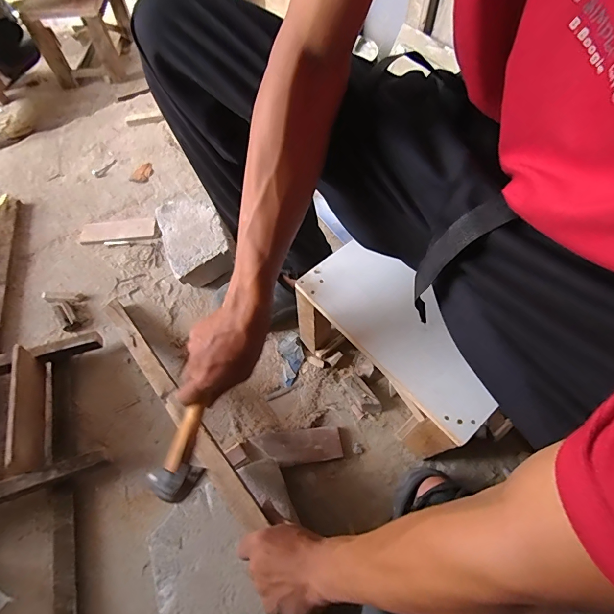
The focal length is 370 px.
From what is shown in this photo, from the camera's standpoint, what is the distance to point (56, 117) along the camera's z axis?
117.7 cm

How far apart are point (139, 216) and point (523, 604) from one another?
0.95 meters

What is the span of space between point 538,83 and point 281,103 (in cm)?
19.1

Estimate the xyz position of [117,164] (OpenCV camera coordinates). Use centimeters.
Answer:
(-51.3, -38.4, 98.7)

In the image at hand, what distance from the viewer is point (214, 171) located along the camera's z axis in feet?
1.71

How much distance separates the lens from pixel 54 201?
0.92 meters

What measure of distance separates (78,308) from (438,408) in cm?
72.4

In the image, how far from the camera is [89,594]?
0.52 metres

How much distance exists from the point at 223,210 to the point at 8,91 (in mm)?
1220

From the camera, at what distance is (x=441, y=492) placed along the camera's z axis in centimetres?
46.3

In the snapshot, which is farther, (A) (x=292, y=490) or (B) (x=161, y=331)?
(B) (x=161, y=331)

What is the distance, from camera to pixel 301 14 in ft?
0.92

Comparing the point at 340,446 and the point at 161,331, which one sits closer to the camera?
the point at 340,446

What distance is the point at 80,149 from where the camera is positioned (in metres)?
1.03

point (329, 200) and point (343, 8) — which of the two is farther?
point (329, 200)

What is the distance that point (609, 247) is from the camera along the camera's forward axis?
202 millimetres

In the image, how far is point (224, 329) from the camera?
405mm

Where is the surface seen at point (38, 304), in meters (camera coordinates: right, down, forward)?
(-0.565, -0.006, 0.771)

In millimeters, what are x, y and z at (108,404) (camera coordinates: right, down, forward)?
(-361, 177, 665)

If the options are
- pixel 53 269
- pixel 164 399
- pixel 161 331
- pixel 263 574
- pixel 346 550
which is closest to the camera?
pixel 346 550

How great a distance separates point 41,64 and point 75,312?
3.468ft

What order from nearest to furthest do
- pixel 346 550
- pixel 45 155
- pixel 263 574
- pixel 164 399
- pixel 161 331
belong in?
pixel 346 550, pixel 263 574, pixel 164 399, pixel 161 331, pixel 45 155

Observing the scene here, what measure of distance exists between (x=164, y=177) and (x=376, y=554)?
963 mm
